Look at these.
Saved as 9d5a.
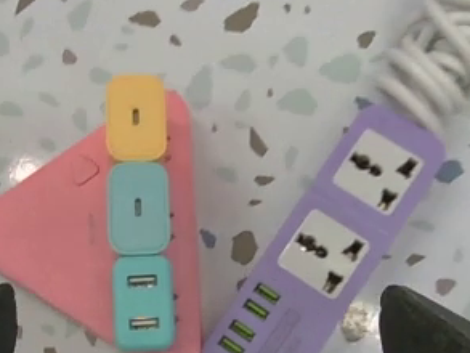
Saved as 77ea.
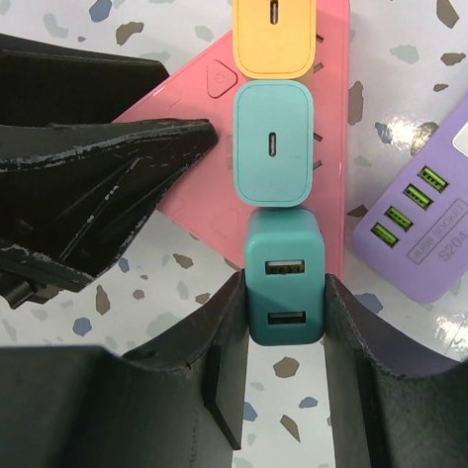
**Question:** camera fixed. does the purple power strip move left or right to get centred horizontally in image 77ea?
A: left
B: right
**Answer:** A: left

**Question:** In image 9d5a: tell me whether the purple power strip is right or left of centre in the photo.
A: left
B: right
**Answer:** B: right

